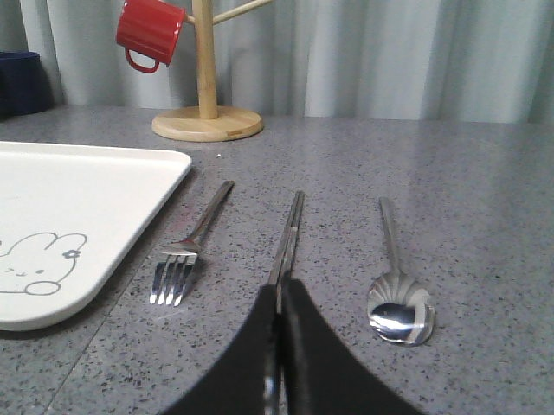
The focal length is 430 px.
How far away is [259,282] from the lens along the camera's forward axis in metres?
0.272

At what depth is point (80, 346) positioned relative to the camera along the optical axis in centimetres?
22.0

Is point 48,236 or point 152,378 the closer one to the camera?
point 152,378

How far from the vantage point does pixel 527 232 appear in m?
0.340

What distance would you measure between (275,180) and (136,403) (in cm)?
26.5

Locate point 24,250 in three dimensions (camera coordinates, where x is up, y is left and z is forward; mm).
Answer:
(-37, 173, 298)

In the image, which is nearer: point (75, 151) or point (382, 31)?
point (75, 151)

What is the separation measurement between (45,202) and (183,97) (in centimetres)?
34.5

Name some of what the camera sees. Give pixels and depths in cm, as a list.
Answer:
- fork [189, 246]: 29.6 cm

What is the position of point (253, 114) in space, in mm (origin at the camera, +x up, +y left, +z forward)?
(118, 30, 603)

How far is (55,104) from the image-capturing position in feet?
2.227

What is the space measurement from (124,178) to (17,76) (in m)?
0.315

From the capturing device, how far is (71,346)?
22.0 centimetres

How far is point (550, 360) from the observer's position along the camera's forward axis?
0.218m

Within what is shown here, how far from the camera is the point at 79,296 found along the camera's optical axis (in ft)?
0.762

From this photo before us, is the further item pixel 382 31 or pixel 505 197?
pixel 382 31

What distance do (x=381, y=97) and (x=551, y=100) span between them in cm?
24.7

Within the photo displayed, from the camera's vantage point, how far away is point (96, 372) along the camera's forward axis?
20.5 centimetres
